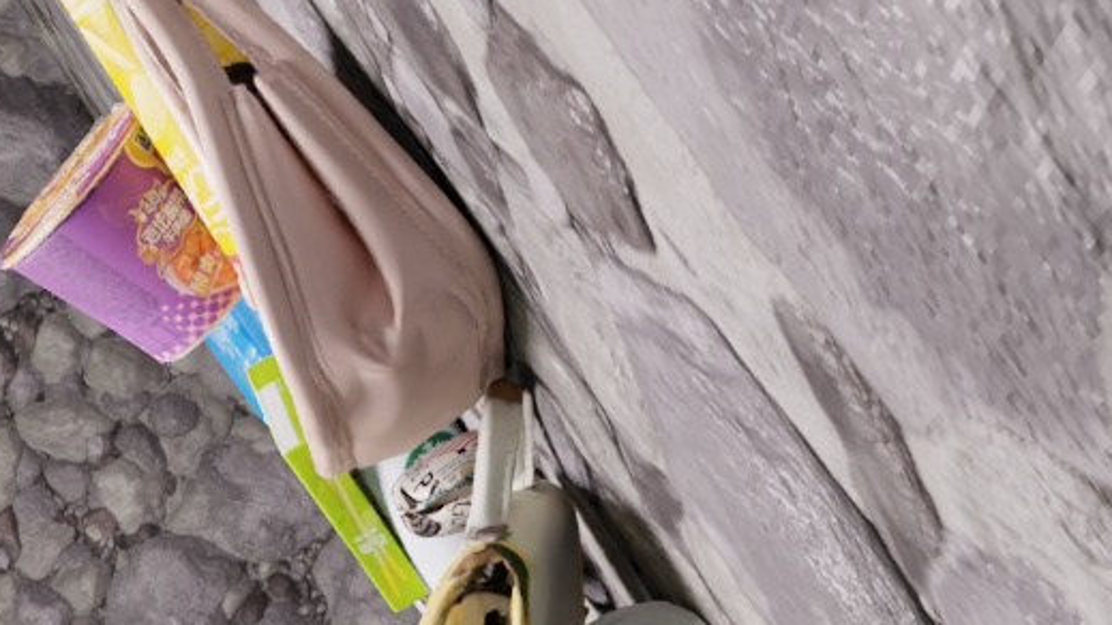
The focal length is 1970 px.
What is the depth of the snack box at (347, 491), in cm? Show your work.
Endpoints: (250, 367), (415, 606)
Actual span ≈ 17.2 cm
Span in the image = √((415 - 250)² + (606 - 367)²) = 290 px
Distance from the camera = focal length · actual span / span in the image = 1970 · 17.2 / 290 = 116.8 cm
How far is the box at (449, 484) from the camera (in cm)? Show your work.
Endpoints: (422, 537), (524, 455)
Actual span ≈ 6.8 cm
Span in the image = √((524 - 422)² + (537 - 455)²) = 131 px
Distance from the camera = focal length · actual span / span in the image = 1970 · 6.8 / 131 = 102.3 cm
